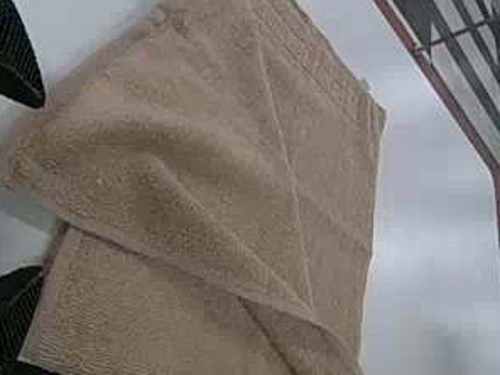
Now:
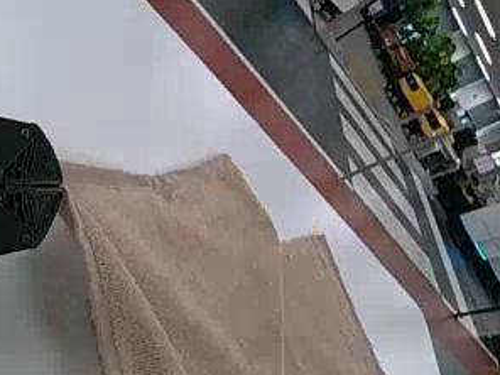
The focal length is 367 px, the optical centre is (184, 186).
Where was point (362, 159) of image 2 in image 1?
[448, 25]
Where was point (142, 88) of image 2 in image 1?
out of view
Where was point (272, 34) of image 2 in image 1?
out of view
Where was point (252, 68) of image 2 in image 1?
out of view
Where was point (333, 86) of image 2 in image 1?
out of view
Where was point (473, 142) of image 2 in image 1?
out of view
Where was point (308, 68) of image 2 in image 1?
out of view
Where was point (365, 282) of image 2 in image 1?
[439, 141]
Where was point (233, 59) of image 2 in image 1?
out of view
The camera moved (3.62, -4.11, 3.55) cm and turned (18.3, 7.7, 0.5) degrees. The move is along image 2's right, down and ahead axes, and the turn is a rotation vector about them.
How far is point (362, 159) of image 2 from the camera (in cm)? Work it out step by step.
Match in image 1: (448, 25)
Lens distortion: small
Without the rotation = (448, 25) rotated by (-18.3, -7.7, -0.5) degrees = (362, 157)
Disparity in y = 157 - 159 = -2 px, too small to triangulate
Depth ~ 446.9 cm
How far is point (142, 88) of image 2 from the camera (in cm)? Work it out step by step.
Match in image 1: out of view, so can't triangulate
Depth ~ 40.0 cm
